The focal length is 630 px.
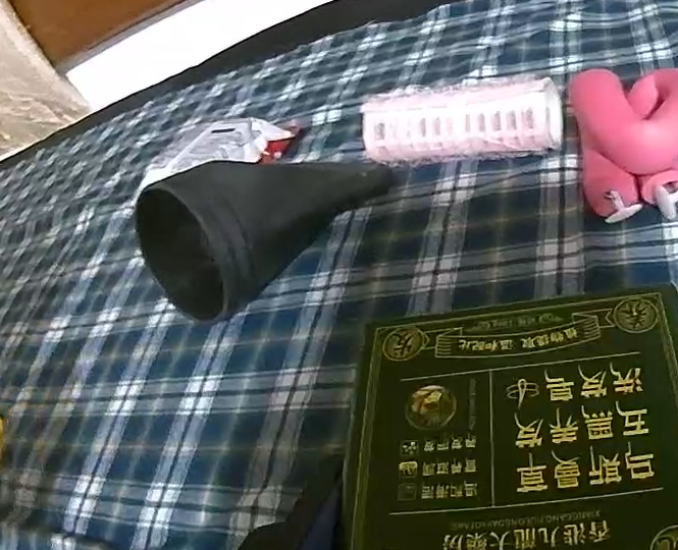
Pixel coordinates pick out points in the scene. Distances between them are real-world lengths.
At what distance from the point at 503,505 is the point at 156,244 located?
16.1 centimetres

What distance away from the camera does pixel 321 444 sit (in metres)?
0.164

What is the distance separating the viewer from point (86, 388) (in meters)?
0.235

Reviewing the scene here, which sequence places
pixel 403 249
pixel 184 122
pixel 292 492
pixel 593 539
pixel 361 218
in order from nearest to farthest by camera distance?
pixel 593 539
pixel 292 492
pixel 403 249
pixel 361 218
pixel 184 122

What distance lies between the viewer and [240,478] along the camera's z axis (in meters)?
0.169

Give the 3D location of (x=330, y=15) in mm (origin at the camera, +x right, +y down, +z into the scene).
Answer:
(-14, -170, 395)

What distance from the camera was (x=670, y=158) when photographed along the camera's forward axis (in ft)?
0.507

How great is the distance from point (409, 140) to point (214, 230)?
0.260 feet

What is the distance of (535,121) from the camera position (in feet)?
0.634

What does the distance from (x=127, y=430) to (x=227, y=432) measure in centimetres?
4.8

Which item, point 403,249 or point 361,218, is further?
point 361,218

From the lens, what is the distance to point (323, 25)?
0.391m

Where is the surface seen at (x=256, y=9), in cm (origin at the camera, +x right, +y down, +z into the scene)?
(-7.0, -18.9, 42.8)

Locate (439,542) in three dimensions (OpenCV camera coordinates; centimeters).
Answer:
(1.4, 4.2, 9.2)

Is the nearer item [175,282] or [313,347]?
[313,347]

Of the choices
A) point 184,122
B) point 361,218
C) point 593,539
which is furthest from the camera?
point 184,122

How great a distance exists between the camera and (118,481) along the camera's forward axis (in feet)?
0.629

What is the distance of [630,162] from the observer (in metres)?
0.157

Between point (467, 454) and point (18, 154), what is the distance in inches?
23.99

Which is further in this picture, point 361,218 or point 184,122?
point 184,122

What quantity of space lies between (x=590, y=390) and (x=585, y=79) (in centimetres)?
11.6

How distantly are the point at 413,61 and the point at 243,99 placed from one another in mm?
114

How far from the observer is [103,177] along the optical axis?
1.257 ft
